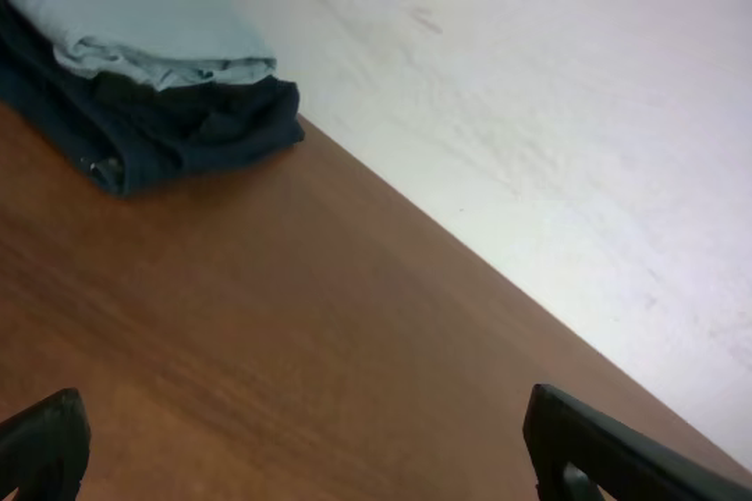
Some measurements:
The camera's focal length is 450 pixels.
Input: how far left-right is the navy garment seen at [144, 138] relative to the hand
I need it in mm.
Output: Looks like 110 millimetres left.
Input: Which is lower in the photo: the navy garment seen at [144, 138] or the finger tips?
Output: In the photo, the finger tips appear lower than the navy garment seen at [144, 138].
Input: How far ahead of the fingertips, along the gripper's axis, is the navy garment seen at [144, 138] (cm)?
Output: Around 22.9 centimetres forward.
